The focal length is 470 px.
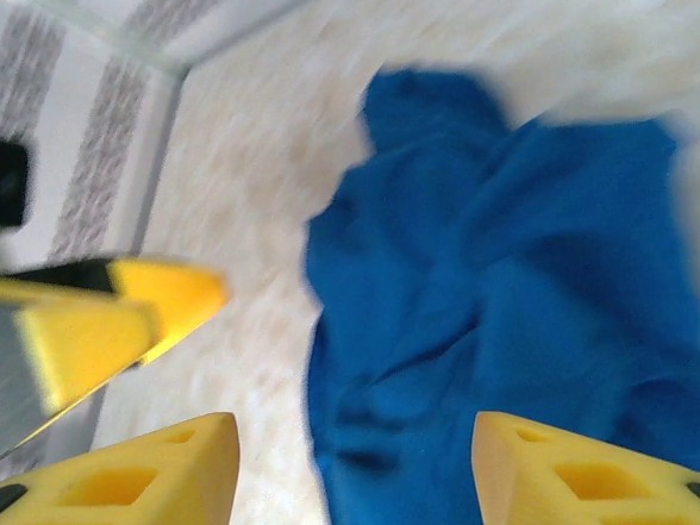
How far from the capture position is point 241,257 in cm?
52.7

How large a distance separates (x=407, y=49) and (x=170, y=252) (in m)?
0.421

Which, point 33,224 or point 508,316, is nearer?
point 508,316

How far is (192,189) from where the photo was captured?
655 millimetres

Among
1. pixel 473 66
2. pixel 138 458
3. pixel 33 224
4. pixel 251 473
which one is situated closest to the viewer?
pixel 138 458

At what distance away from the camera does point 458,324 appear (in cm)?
27.1

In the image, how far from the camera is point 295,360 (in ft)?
1.387

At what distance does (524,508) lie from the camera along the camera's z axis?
0.225 feet

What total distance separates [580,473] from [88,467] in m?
0.074

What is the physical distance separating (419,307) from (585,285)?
0.096 meters

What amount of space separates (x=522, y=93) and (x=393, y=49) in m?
0.156

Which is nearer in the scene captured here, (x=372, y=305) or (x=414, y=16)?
(x=372, y=305)

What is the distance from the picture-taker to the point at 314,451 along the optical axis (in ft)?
1.172

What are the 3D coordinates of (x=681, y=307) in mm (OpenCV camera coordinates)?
(153, 21, 213)

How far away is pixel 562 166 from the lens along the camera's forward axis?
0.832ft

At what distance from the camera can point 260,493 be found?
412 mm

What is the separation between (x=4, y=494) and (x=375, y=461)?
0.256m

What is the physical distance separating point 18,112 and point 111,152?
0.134 m

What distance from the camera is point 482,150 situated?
12.49 inches

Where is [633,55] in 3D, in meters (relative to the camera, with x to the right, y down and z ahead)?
(0.175, -0.127, 0.283)

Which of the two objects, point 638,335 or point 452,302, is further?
point 452,302

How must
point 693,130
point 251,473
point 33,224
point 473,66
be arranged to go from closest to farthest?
point 693,130, point 473,66, point 251,473, point 33,224

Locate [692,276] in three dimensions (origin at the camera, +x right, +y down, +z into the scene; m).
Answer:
(0.160, 0.007, 0.216)
